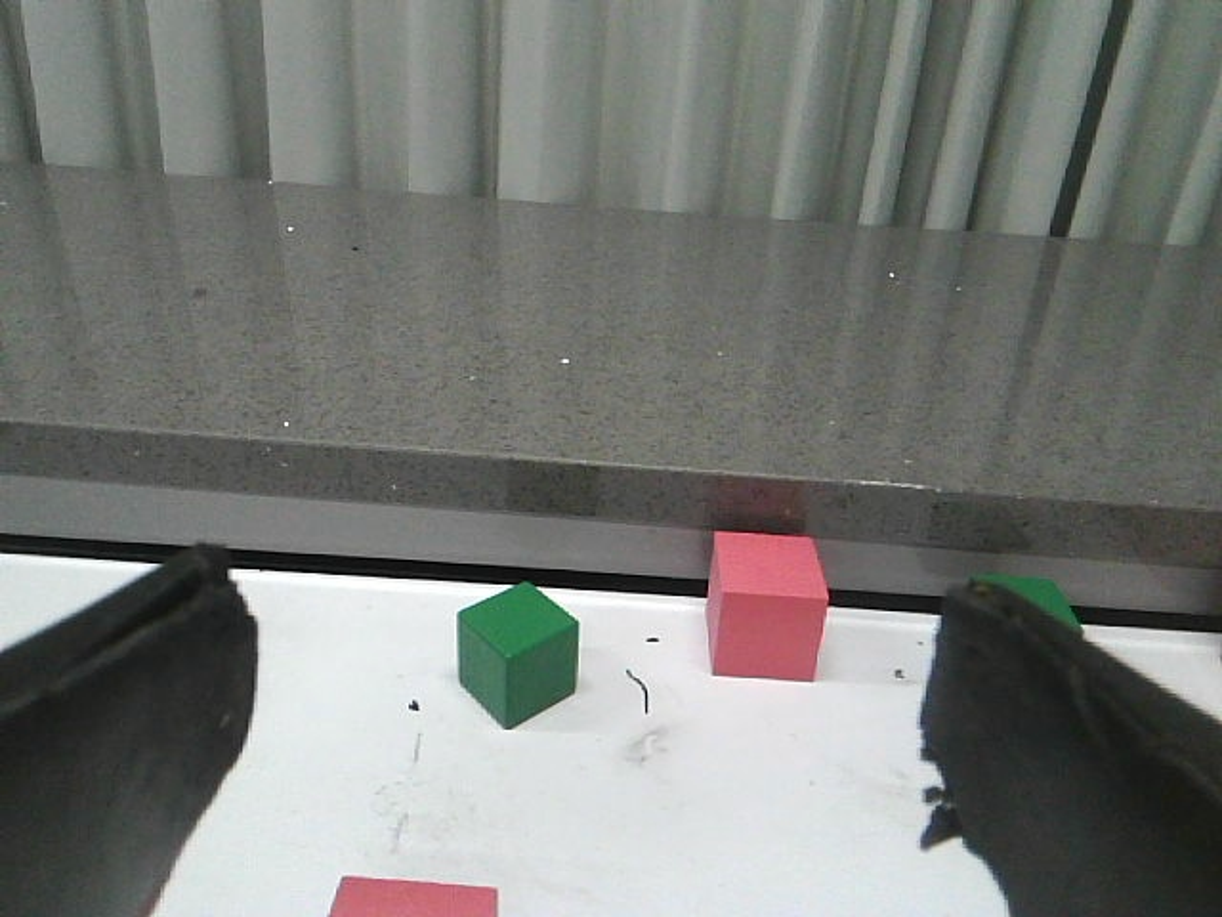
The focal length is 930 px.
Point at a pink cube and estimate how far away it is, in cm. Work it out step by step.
Location: (766, 610)
Edges: (762, 677), (772, 536)
Apparent size = sqrt((772 - 762)^2 + (677 - 536)^2) = 141 px
Real size: about 8.1 cm
Depth = focal length * real size / apparent size = 930 * 8.1 / 141 = 53.4 cm
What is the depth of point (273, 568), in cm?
61.9
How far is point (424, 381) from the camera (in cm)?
65.8
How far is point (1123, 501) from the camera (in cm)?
56.1
